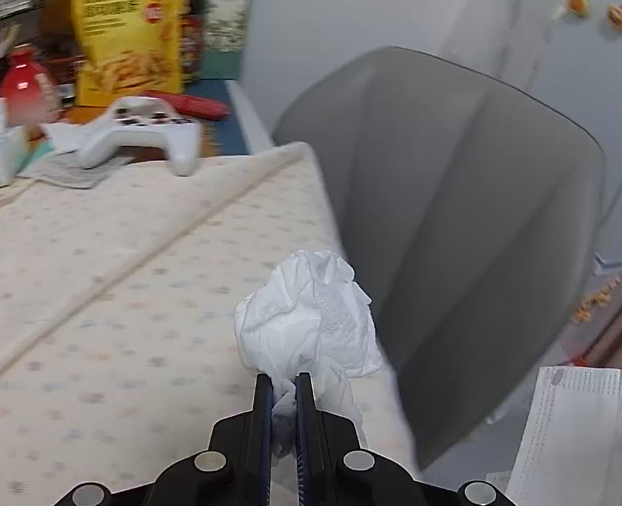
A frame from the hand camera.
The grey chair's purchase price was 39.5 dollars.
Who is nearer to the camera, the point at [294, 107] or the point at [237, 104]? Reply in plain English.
The point at [294, 107], it seems.

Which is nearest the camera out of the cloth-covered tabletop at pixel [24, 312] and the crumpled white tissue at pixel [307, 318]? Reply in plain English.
The crumpled white tissue is nearer the lens.

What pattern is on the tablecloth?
It has small, faint, scattered multicoloured marks on a cream background.

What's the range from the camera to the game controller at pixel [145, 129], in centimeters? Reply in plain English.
41.2 cm from the camera.

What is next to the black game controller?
The game controller is white, not black, and a yellow snack bag stands just behind it.

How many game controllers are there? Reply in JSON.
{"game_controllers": 1}

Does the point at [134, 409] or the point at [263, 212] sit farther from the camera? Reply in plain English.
Probably the point at [263, 212].

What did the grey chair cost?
39.5 dollars

